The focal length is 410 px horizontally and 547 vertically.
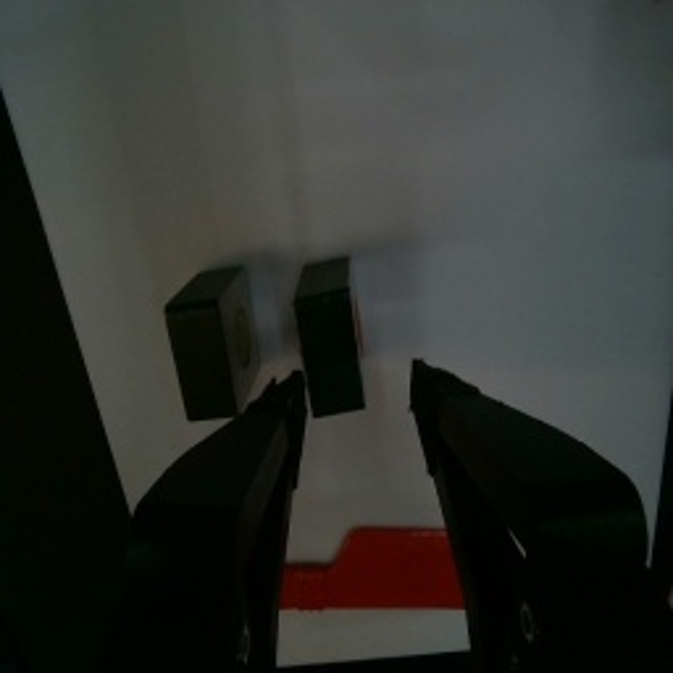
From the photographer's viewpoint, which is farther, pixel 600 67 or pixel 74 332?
pixel 74 332

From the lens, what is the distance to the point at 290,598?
0.752 ft

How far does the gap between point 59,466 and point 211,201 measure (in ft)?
0.453

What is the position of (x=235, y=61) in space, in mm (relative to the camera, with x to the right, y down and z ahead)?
(-40, -79, 156)

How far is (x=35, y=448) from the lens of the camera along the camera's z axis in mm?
210

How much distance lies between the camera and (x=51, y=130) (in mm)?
167

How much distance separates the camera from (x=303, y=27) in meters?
0.152

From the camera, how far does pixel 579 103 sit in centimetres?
15.6

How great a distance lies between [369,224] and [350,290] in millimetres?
34

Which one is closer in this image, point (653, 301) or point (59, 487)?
point (653, 301)

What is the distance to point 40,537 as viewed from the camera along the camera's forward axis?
0.225 metres

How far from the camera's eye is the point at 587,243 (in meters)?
0.171

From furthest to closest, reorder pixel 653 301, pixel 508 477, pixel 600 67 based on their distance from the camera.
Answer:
1. pixel 653 301
2. pixel 600 67
3. pixel 508 477

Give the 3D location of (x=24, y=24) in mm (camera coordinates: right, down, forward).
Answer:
(-120, -89, 156)

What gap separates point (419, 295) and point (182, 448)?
129mm

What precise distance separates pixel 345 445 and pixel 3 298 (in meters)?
0.168

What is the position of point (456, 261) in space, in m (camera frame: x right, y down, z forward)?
(0.050, -0.024, 0.175)

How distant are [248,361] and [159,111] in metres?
0.083

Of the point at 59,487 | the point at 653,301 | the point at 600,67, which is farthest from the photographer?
the point at 59,487

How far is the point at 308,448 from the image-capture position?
0.204 m

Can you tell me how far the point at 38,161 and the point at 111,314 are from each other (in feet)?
0.179

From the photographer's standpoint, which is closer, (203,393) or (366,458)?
(203,393)

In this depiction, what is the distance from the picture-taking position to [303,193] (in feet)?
0.555
